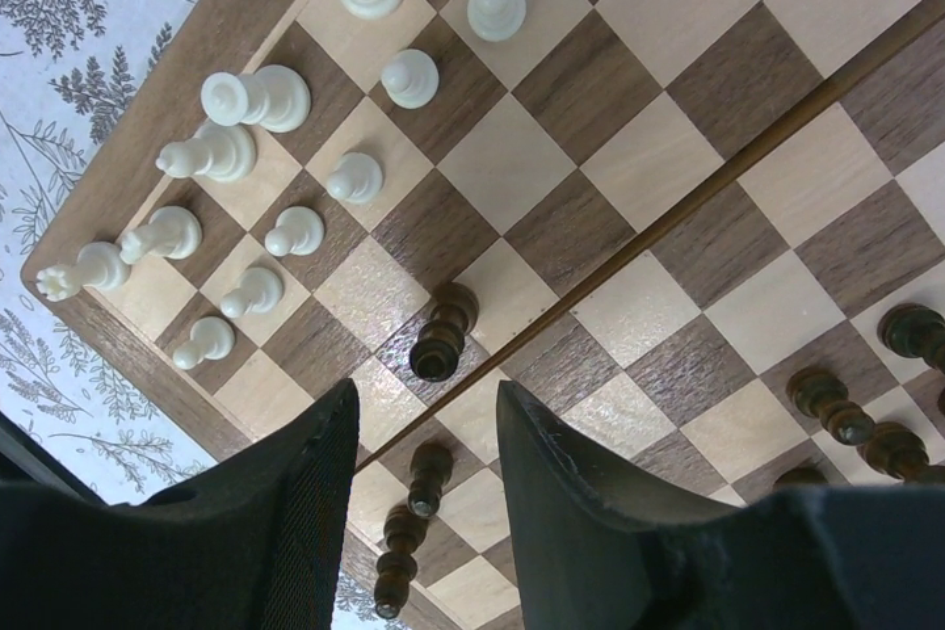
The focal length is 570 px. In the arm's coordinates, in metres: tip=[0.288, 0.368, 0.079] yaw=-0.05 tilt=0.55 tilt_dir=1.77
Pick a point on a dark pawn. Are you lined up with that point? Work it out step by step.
Dark pawn: at (915, 334)
Spot straight below the gripper: (428, 391)
Gap right in the image ≈ 0.137 m
Gap up in the image ≈ 0.009 m
Image right, in the arm's axes = (cos(yaw), sin(yaw)) = (cos(-0.05), sin(-0.05)) = (0.999, -0.050)
Image up, in the arm's axes = (-sin(yaw), cos(yaw)) = (0.050, 0.999)
Move = gap right × image right + gap up × image up = 0.137 × (0.999, -0.050) + 0.009 × (0.050, 0.999) = (0.137, 0.002) m
Target = tip + move = (0.288, 0.368) + (0.137, 0.002) = (0.425, 0.370) m
Distance to move = √(0.137² + 0.002²) = 0.137 m
Lined up (within 0.02 m)? 0.137 ≥ 0.02, so no
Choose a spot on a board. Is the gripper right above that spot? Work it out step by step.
Board: at (587, 117)
Spot straight below the gripper: (428, 391)
Gap right in the image ≈ 0.040 m
Gap up in the image ≈ 0.068 m
Image right, in the arm's axes = (cos(yaw), sin(yaw)) = (cos(-0.05), sin(-0.05)) = (0.999, -0.050)
Image up, in the arm's axes = (-sin(yaw), cos(yaw)) = (0.050, 0.999)
Move = gap right × image right + gap up × image up = 0.040 × (0.999, -0.050) + 0.068 × (0.050, 0.999) = (0.043, 0.066) m
Target = tip + move = (0.288, 0.368) + (0.043, 0.066) = (0.331, 0.434) m
Distance to move = √(0.043² + 0.066²) = 0.079 m
Lined up (within 0.02 m)? 0.079 ≥ 0.02, so no
